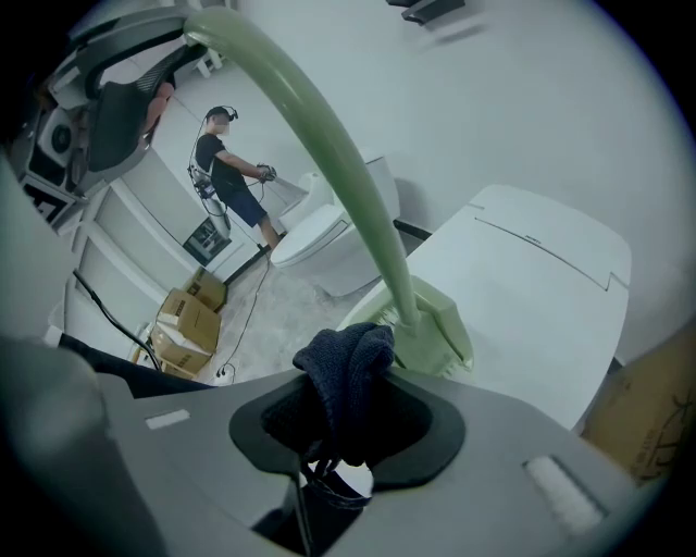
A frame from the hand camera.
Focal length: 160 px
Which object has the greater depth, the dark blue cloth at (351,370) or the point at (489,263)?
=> point at (489,263)
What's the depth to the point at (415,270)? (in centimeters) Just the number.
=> 31.1
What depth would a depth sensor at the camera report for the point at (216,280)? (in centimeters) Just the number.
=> 210.1
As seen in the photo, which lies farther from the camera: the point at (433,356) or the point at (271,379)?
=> point at (433,356)
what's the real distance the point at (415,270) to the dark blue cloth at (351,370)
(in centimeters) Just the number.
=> 27.2
